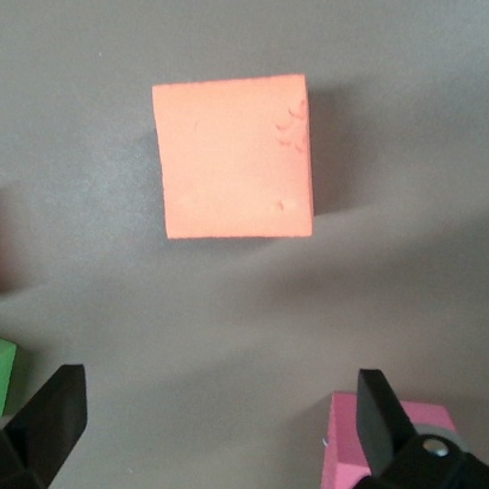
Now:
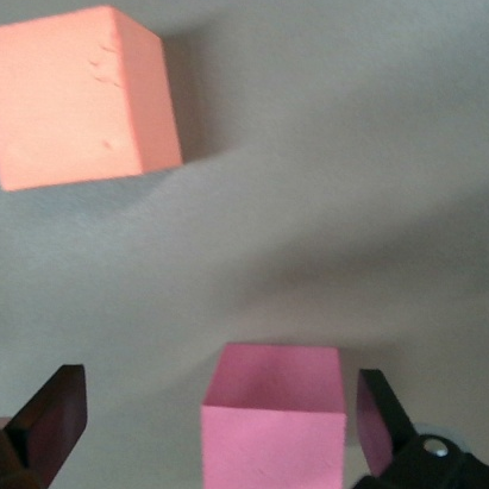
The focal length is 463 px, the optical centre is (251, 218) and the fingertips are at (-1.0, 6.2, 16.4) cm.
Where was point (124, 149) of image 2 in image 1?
[297, 211]
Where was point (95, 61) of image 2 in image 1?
[281, 125]
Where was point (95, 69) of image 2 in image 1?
[280, 133]
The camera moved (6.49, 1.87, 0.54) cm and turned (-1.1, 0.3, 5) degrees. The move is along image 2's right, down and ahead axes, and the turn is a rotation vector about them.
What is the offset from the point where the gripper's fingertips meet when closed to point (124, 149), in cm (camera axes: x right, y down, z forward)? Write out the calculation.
In image 1: (297, 211)
Lens distortion: small
With the camera's turn undone = (297, 211) rotated by (1.1, -0.3, -5) degrees = (293, 198)
Shift in x = 293 − 124 = 169 px
Pixels from centre = 293 − 251 = 42 px
Depth = (focal length × move right − pixels from centre × move ahead) / shift = (463 × 6.49 − 42 × 0.54) / 169 = (3004.87 − 22.68) / 169 = 2982.19 / 169 = 17.6 cm
Right of the camera = (x − centre x) × depth / focal length = (124 − 251) × 17.6 / 463 = -4.8 cm
Down from the camera = (y − centre y) × depth / focal length = (149 − 218) × 17.6 / 463 = -2.6 cm
Offset = (right, down, depth) − fingertips = (-4.8, -2.6, 17.6) − (-1.0, 6.2, 16.4) = (-3.8, -8.8, 1.2) cm
Would closing now pinch that exact spot? no
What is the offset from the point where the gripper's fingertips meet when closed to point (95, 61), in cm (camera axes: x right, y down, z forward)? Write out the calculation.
In image 1: (281, 125)
Lens distortion: small
With the camera's turn undone = (281, 125) rotated by (1.1, -0.3, -5) degrees = (270, 114)
Shift in x = 270 − 95 = 175 px
Pixels from centre = 270 − 251 = 19 px
Depth = (focal length × move right − pixels from centre × move ahead) / shift = (463 × 6.49 − 19 × 0.54) / 175 = (3004.87 − 10.26) / 175 = 2994.61 / 175 = 17.1 cm
Right of the camera = (x − centre x) × depth / focal length = (95 − 251) × 17.1 / 463 = -5.8 cm
Down from the camera = (y − centre y) × depth / focal length = (61 − 218) × 17.1 / 463 = -5.8 cm
Offset = (right, down, depth) − fingertips = (-5.8, -5.8, 17.1) − (-1.0, 6.2, 16.4) = (-4.8, -12.0, 0.7) cm
Would closing now pinch that exact spot? no
